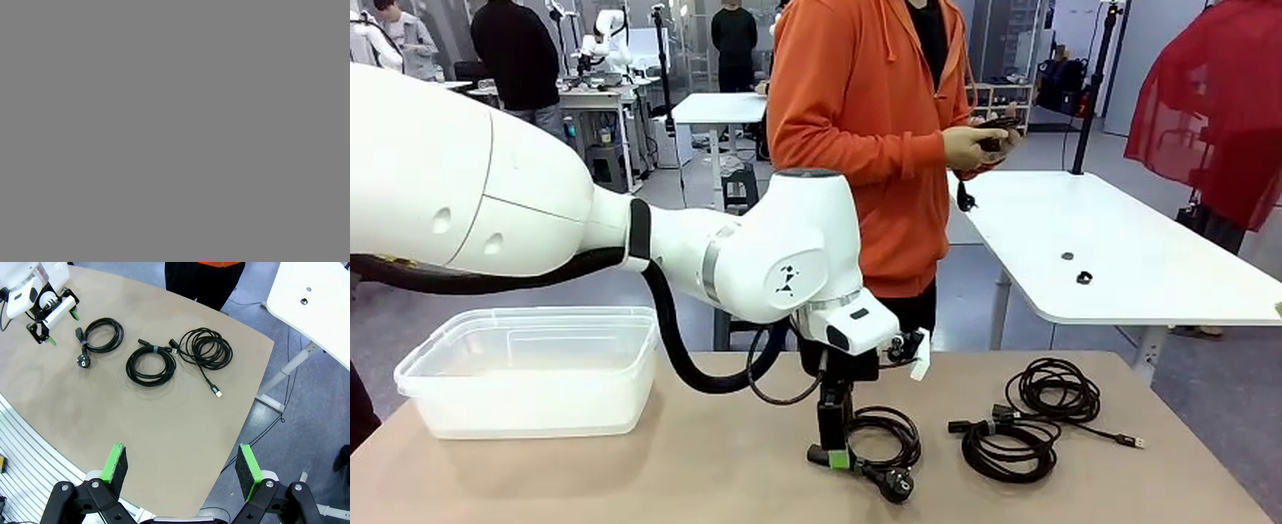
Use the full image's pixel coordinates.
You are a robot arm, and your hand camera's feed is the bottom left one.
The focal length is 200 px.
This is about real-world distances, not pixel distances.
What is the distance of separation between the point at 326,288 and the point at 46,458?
1.506 m

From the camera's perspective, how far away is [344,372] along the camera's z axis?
1.544m

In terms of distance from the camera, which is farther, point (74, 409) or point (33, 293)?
point (74, 409)

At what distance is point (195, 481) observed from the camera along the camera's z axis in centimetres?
43.9

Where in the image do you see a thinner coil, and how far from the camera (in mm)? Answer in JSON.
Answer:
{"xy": [207, 344], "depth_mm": 550}

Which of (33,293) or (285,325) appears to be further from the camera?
(285,325)

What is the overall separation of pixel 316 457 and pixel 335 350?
1117mm

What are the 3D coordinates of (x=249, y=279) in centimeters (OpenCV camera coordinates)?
(83.2, -132.9, 185.5)

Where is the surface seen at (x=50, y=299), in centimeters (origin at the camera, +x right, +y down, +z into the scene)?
(-25.3, -19.7, 30.9)

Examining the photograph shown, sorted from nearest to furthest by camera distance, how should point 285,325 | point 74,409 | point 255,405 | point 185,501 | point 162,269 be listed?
point 185,501 → point 74,409 → point 255,405 → point 285,325 → point 162,269

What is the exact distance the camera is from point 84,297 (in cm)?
60.3

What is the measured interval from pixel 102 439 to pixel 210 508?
3.599 ft

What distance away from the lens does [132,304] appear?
1.933 ft

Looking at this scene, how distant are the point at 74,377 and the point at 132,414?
0.205 meters

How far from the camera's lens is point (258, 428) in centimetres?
137.7

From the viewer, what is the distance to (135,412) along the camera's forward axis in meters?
0.486

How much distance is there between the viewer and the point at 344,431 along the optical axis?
53.64 inches

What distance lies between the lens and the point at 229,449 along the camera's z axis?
0.463 m

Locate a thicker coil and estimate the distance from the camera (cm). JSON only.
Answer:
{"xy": [152, 350], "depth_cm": 52.6}
